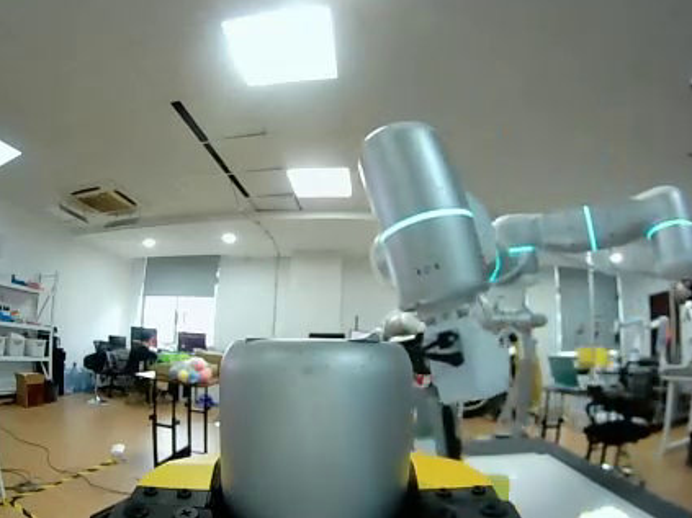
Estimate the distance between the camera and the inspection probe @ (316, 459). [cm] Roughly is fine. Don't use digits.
seven centimetres
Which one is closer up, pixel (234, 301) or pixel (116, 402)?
pixel (116, 402)
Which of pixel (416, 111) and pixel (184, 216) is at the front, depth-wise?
pixel (416, 111)
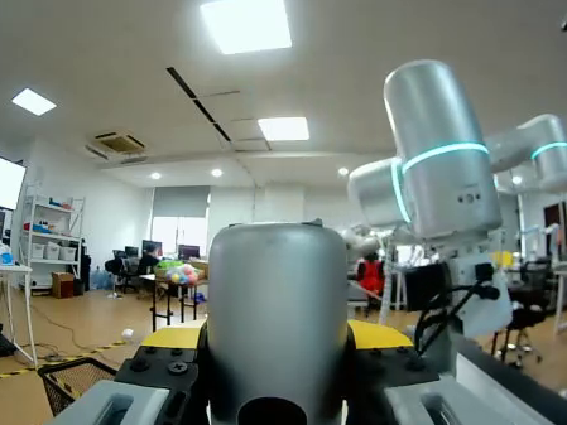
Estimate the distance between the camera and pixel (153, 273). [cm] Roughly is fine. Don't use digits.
four hundred forty-three centimetres
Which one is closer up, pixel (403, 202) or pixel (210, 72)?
pixel (403, 202)
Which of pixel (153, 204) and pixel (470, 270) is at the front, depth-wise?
pixel (470, 270)
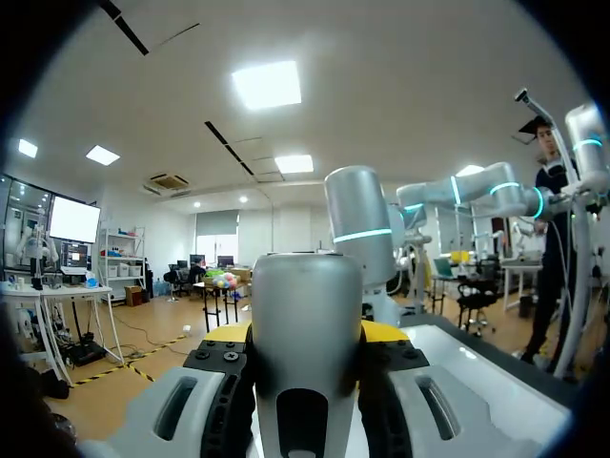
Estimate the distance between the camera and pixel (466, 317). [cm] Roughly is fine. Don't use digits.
one hundred ninety-nine centimetres
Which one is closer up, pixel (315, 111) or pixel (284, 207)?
pixel (315, 111)
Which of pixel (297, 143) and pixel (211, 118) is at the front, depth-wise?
pixel (211, 118)
